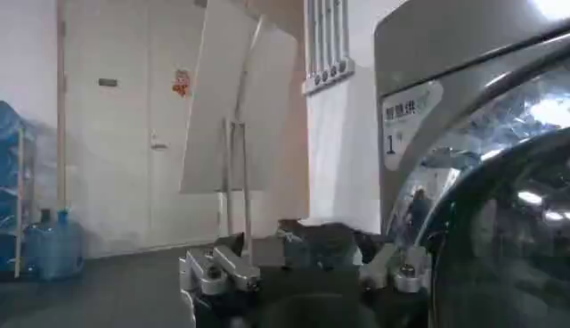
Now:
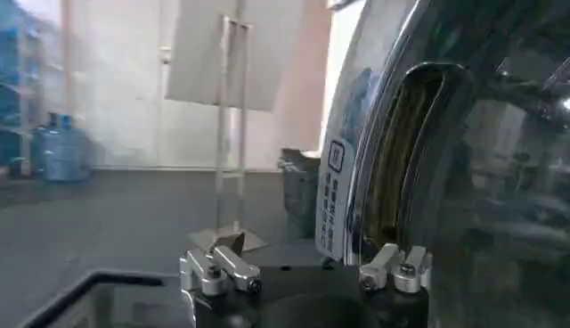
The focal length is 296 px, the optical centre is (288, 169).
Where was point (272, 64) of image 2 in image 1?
[266, 150]
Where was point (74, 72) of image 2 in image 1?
[66, 167]
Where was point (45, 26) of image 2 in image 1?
[39, 128]
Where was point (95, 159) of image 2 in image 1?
[89, 250]
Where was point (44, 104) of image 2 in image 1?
[36, 202]
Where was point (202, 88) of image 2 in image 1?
[210, 180]
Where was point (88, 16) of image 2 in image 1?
[82, 115]
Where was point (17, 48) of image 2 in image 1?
[17, 154]
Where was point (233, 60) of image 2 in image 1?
[235, 152]
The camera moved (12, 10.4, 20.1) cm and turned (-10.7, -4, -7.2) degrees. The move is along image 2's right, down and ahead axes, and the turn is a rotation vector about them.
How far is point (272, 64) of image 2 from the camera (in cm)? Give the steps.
In image 1: (266, 150)
Lens distortion: small
Without the rotation = (266, 150) rotated by (10.7, 4, 7.2) degrees = (293, 92)
Disparity in y = 92 − 64 = 28 px
Pixels from centre = 92 − 169 = -77 px
Depth = (focal length × move down − pixels from centre × move ahead) ÷ disparity = (296 × 10.4 − (-77) × 20.1) ÷ 28 = (3078.4 − (-1547.7)) ÷ 28 = 4626.1 ÷ 28 = 165.2 cm
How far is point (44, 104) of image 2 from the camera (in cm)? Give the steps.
In image 1: (36, 202)
Lens distortion: small
Without the rotation = (36, 202) rotated by (10.7, 4, 7.2) degrees = (70, 117)
Disparity in x = 70 − 44 = 26 px
Pixels from centre = 70 − 288 = -218 px
Depth = (focal length × move right − pixels from centre × move ahead) ÷ disparity = (296 × 12 − (-218) × 20.1) ÷ 26 = (3552 − (-4381.8)) ÷ 26 = 7933.8 ÷ 26 = 305.1 cm
